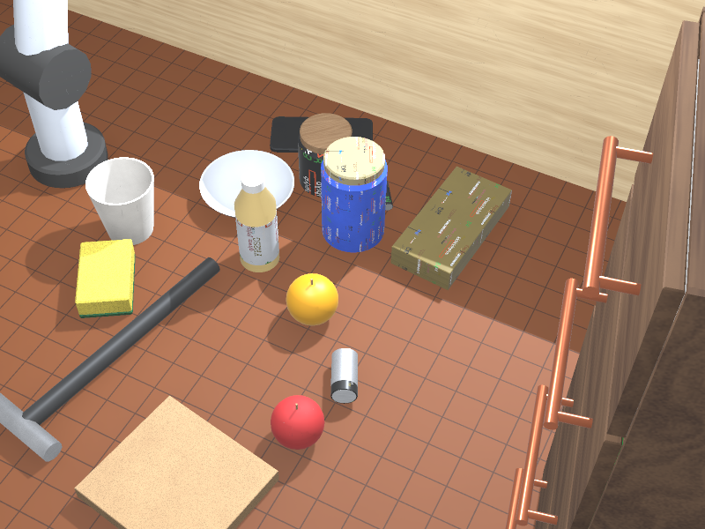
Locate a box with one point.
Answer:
(177,475)

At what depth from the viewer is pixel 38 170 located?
4.827 ft

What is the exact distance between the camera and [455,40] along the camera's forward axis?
5.103ft

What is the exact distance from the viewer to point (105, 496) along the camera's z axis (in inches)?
45.16

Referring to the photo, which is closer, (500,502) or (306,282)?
(500,502)

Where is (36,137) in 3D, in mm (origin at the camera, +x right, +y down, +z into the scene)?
(-469, -188, 1510)

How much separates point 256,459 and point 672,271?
718 mm

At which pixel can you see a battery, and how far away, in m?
[344,376], 1.243 m

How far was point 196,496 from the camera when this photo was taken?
45.21 inches

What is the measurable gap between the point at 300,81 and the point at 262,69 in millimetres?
78

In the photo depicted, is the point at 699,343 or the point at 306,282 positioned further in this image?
the point at 306,282

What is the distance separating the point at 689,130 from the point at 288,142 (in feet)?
3.182

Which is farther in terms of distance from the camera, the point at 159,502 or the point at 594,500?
the point at 159,502

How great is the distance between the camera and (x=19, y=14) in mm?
1314

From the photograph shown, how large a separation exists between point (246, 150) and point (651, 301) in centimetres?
100.1

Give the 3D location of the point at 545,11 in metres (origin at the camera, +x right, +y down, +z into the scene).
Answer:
(0.274, -0.359, 1.446)

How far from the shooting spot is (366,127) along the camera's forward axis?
1573mm

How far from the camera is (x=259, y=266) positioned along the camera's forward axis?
4.536ft

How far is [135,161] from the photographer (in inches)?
54.98
